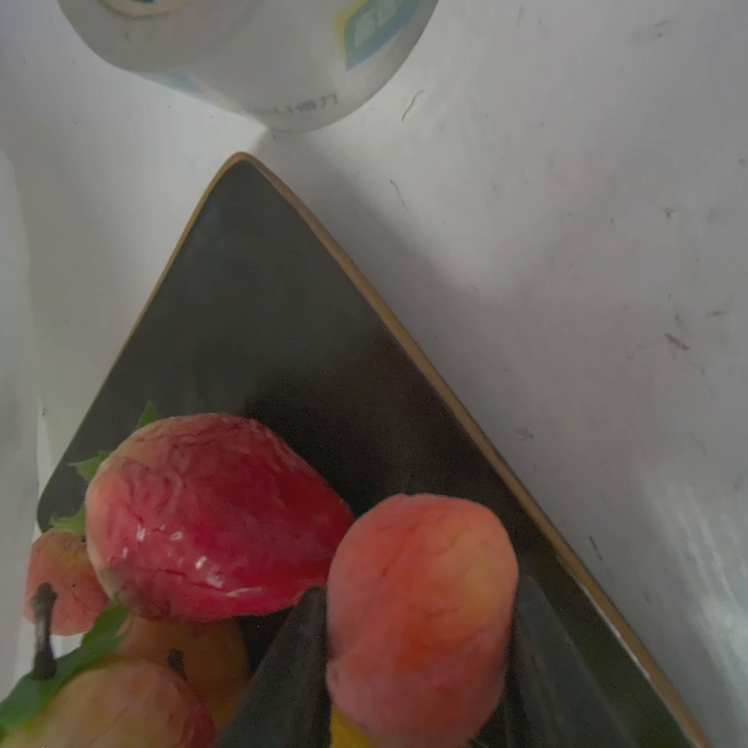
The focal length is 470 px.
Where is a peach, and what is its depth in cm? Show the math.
Position in the image: (423, 565)
Opposite edges: (328, 620), (510, 623)
Apparent span = √((510 − 328)² + (623 − 620)²) = 182 px
Actual span ≈ 3.0 cm
Distance from the camera = focal length × actual span / apparent span = 470 × 3.0 / 182 = 7.7 cm
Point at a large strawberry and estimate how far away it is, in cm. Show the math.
Position in the image: (215, 521)
Opposite edges: (86, 532), (341, 500)
Apparent span = √((341 − 86)² + (532 − 500)²) = 257 px
Actual span ≈ 6.4 cm
Distance from the camera = focal length × actual span / apparent span = 470 × 6.4 / 257 = 11.7 cm
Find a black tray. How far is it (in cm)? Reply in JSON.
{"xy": [267, 334], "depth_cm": 14.0}
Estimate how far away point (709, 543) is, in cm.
9.9
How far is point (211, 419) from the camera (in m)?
0.128
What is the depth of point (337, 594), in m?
0.081
